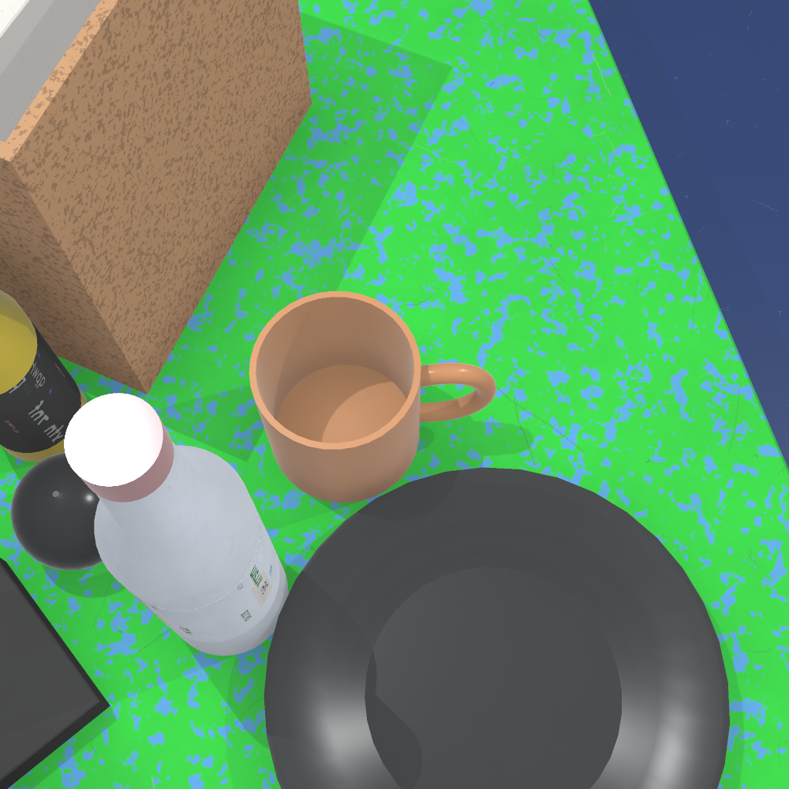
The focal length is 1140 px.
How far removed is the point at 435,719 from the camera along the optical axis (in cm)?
53.3

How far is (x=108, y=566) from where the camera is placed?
422 millimetres

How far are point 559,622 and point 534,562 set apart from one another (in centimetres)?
3.1

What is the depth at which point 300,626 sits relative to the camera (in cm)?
53.5

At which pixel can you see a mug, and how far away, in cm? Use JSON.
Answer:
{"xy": [349, 394], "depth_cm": 59.4}

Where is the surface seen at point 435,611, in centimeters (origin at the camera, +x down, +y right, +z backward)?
(10.5, 2.0, -55.2)

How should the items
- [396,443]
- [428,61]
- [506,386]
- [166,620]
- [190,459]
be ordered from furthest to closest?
1. [428,61]
2. [506,386]
3. [396,443]
4. [166,620]
5. [190,459]

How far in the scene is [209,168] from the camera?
1.840ft

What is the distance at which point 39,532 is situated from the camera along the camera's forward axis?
1.710 ft

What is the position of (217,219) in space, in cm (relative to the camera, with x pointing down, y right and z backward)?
(-9.2, -9.3, -59.7)

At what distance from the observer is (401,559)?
55.5 centimetres

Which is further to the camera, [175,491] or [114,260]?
[114,260]

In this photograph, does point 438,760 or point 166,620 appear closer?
point 166,620

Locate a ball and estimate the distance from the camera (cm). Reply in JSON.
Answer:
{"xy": [56, 516], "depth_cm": 51.9}

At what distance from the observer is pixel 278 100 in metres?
0.614

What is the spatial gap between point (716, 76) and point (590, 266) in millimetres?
1036

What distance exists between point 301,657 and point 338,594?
0.035 metres

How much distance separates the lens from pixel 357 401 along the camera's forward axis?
59.2cm

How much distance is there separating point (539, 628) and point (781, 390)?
921 millimetres
